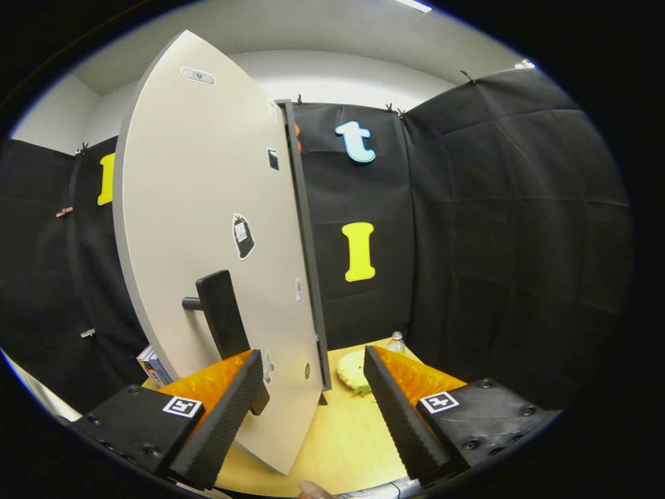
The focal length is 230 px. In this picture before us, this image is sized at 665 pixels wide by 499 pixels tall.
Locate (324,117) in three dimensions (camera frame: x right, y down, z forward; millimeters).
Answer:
(-18, -676, 854)

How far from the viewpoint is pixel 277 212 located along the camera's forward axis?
302mm

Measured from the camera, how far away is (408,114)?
2.931 ft

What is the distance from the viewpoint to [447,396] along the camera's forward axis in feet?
0.213

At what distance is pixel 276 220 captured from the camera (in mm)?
292

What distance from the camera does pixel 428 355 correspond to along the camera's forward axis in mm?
993

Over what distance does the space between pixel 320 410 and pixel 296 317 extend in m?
0.469

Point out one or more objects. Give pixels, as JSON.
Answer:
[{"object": "small clear bottle", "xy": [395, 341]}, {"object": "wooden table", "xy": [346, 437]}]

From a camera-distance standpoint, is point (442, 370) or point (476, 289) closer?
point (476, 289)

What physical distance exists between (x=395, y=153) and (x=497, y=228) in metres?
0.600

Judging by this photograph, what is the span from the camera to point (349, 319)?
1.001 m

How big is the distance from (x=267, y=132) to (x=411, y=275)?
0.967 m

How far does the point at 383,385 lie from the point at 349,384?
1.974ft

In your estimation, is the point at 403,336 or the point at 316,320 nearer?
the point at 316,320

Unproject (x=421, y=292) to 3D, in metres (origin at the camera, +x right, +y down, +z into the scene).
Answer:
(0.436, 0.230, 1.027)

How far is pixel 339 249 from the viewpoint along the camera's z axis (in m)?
0.946

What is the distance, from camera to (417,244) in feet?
3.349
